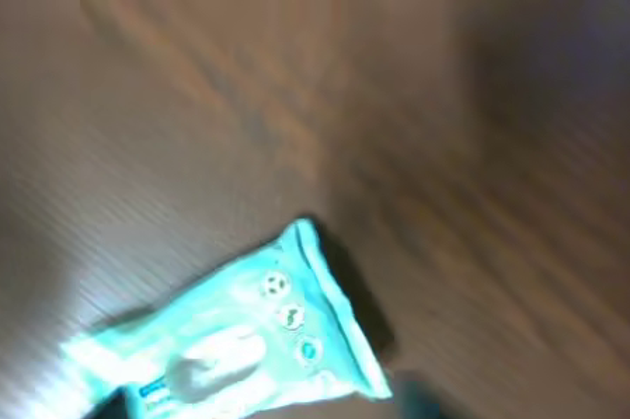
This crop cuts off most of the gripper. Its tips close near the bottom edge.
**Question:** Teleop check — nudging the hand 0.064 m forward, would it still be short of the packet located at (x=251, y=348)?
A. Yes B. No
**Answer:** A

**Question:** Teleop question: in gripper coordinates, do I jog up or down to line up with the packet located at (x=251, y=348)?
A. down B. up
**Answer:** A

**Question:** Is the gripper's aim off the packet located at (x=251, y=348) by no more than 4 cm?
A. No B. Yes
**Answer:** A

